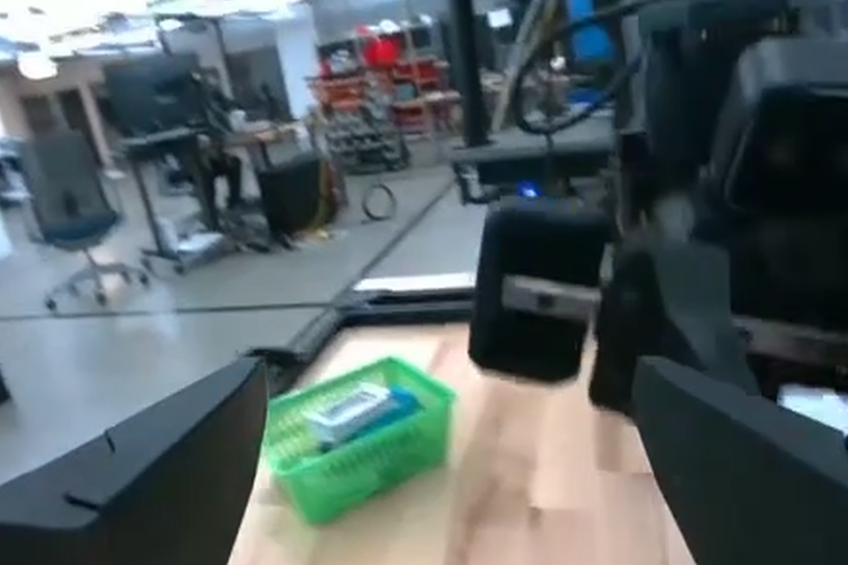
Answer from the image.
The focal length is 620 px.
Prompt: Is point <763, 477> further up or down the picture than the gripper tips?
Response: down

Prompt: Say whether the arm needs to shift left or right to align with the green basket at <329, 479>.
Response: left

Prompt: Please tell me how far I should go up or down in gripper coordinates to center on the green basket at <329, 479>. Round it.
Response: down by 10 inches

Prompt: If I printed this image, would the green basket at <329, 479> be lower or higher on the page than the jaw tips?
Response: lower

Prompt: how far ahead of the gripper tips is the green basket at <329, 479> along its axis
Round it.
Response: approx. 11 inches

